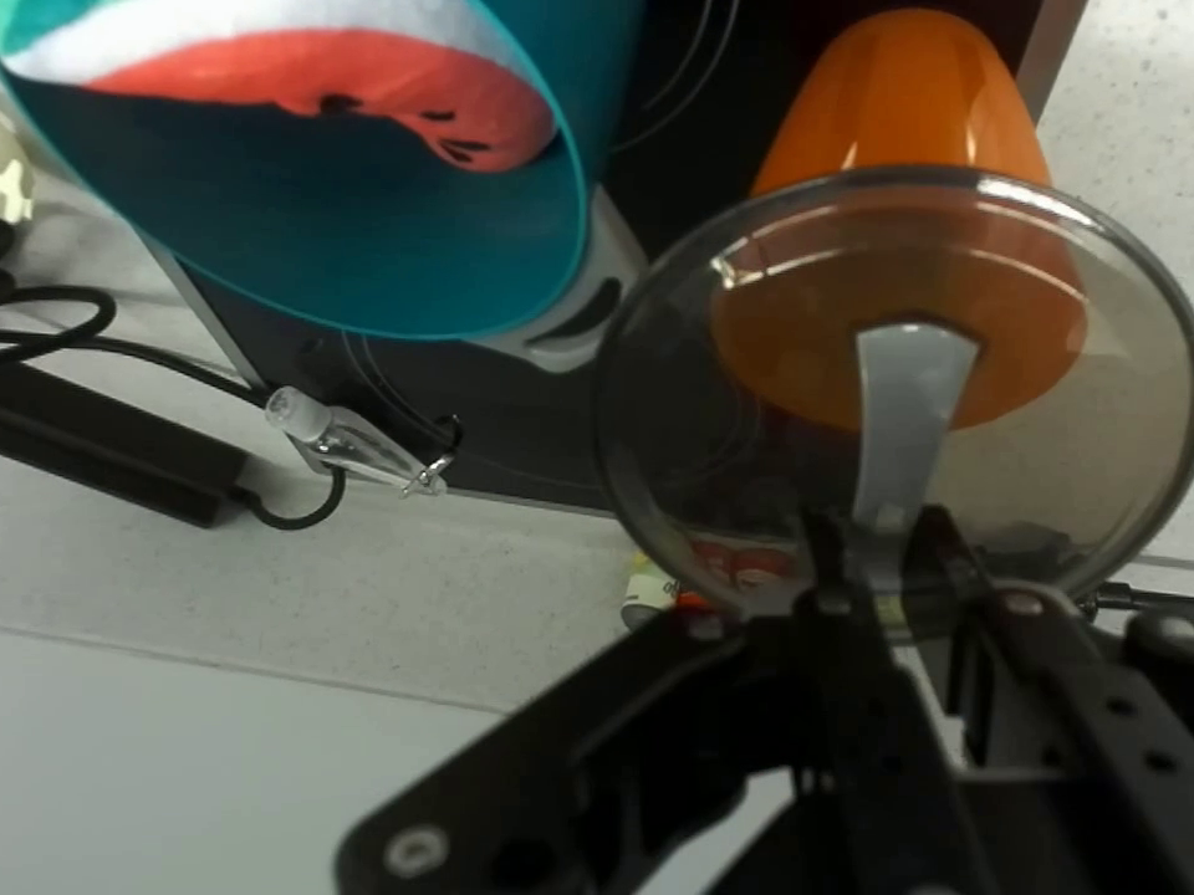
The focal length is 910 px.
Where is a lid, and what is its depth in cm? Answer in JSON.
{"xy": [912, 325], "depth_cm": 13.2}
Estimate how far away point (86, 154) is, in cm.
18.7
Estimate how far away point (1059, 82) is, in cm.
22.8
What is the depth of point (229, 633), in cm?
50.5
